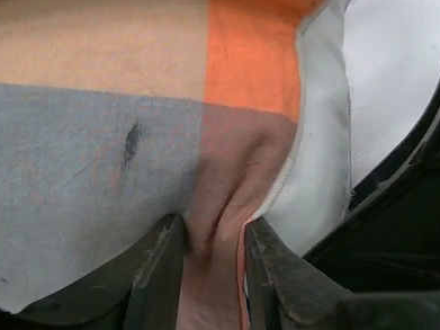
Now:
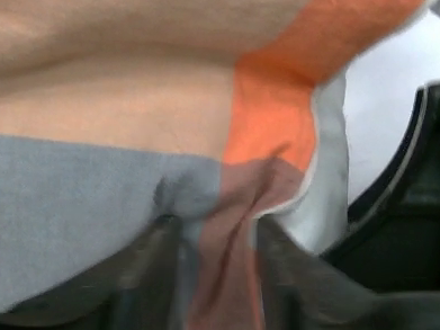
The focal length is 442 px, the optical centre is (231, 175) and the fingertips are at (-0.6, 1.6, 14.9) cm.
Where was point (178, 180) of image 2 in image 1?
[152, 126]
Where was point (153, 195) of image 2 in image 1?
[125, 142]
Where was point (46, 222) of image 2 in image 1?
[9, 174]
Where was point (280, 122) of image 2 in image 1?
[264, 59]
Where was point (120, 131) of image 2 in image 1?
[82, 71]
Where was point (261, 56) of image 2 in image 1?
out of view
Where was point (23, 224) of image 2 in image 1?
out of view
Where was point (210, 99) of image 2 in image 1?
[182, 34]
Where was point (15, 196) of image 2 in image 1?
out of view
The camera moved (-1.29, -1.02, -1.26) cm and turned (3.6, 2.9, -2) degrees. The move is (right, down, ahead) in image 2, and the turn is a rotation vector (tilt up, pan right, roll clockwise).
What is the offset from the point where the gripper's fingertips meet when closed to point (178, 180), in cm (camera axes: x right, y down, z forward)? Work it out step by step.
Same point in image 1: (152, 126)
Lens distortion: small
With the camera's turn undone = (152, 126) rotated by (-3.6, -2.9, 2) degrees = (130, 150)
Parallax in x = 130 − 178 = -48 px
Pixels from centre = 130 − 231 = -101 px
Depth = (focal length × move right − pixels from centre × move ahead) ÷ parallax = (442 × (-1.29) − (-101) × (-1.26)) ÷ (-48) = (-570.18 − 127.26) ÷ (-48) = -697.44 ÷ (-48) = 14.5 cm
Right of the camera = (x − centre x) × depth ÷ focal length = (178 − 231) × 14.5 ÷ 442 = -1.7 cm
Down from the camera = (y − centre y) × depth ÷ focal length = (180 − 175) × 14.5 ÷ 442 = 0.2 cm
Offset = (right, down, depth) − fingertips = (-1.7, 0.2, 14.5) − (-0.6, 1.6, 14.9) = (-1.1, -1.4, -0.4) cm
Between the fingers? maybe
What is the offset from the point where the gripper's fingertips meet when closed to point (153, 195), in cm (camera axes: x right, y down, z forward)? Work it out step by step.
Same point in image 1: (125, 142)
Lens distortion: small
With the camera's turn undone = (125, 142) rotated by (-3.6, -2.9, 2) degrees = (102, 165)
Parallax in x = 102 − 153 = -51 px
Pixels from centre = 102 − 231 = -129 px
Depth = (focal length × move right − pixels from centre × move ahead) ÷ parallax = (442 × (-1.29) − (-129) × (-1.26)) ÷ (-51) = (-570.18 − 162.54) ÷ (-51) = -732.72 ÷ (-51) = 14.4 cm
Right of the camera = (x − centre x) × depth ÷ focal length = (153 − 231) × 14.4 ÷ 442 = -2.5 cm
Down from the camera = (y − centre y) × depth ÷ focal length = (195 − 175) × 14.4 ÷ 442 = 0.7 cm
Offset = (right, down, depth) − fingertips = (-2.5, 0.7, 14.4) − (-0.6, 1.6, 14.9) = (-1.9, -0.9, -0.5) cm
Between the fingers? maybe
